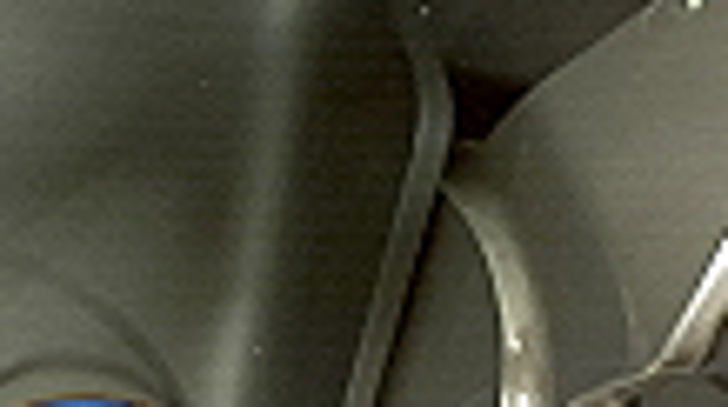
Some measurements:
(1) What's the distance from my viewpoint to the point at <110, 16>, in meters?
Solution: 0.156 m from the camera.
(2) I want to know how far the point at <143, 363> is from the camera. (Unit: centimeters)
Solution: Looks like 18.1 cm.
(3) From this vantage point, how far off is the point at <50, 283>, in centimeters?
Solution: 16.4 cm or so.
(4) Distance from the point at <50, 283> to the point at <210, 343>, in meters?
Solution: Best guess: 0.050 m.
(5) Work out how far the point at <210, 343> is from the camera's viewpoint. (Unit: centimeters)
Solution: 18.9 cm.
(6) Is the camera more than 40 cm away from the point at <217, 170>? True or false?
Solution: false
